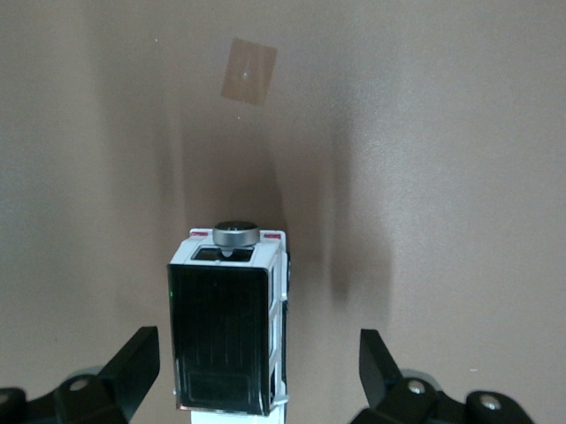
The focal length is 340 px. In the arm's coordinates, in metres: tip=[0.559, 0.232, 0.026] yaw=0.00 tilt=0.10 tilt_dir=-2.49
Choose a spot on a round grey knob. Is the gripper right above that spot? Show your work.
Round grey knob: at (231, 233)
Where the gripper would land: (262, 337)
Offset right in the picture ≈ -0.013 m
Offset up in the picture ≈ 0.052 m
Picture right, in the arm's axes = (cos(yaw), sin(yaw)) = (cos(0.00), sin(0.00)) = (1.000, 0.000)
Picture up, in the arm's axes = (-sin(yaw), cos(yaw)) = (0.000, 1.000)
Move = offset right * picture right + offset up * picture up = -0.013 * (1.000, 0.000) + 0.052 * (0.000, 1.000) = (-0.013, 0.052) m
Goal = tip + move = (0.559, 0.232) + (-0.013, 0.052) = (0.546, 0.284) m
Length of the move = sqrt((-0.013)^2 + 0.052^2) = 0.054 m
Lined up (within 0.02 m)? 0.054 >= 0.02, so no
